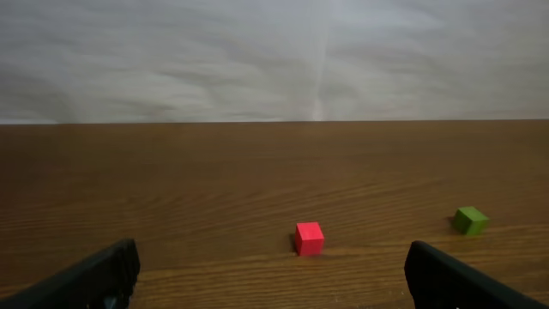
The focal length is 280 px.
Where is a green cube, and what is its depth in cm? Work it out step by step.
Pixel: (469, 222)
Endpoints: (460, 232), (477, 210)
Span in the image = √((477 − 460)² + (232 − 210)²) = 28 px
Physical span ≈ 3.8 cm
Distance = focal length × physical span / span in the image = 280 × 3.8 / 28 = 38.0 cm
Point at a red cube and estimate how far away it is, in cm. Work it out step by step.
Pixel: (310, 237)
Endpoints: (309, 222), (309, 255)
Span in the image = 255 − 222 = 33 px
Physical span ≈ 3.7 cm
Distance = focal length × physical span / span in the image = 280 × 3.7 / 33 = 31.4 cm
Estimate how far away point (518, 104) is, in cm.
77.2
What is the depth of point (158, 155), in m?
0.490
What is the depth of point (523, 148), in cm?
64.2
